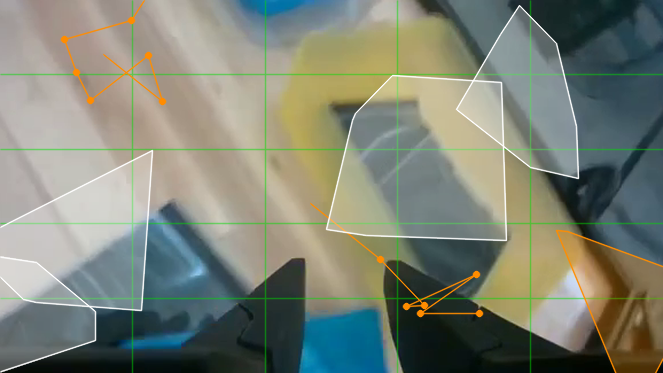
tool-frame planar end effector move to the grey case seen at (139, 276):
4.6 inches to the left / 2.5 inches down
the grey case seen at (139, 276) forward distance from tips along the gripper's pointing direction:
4.2 inches
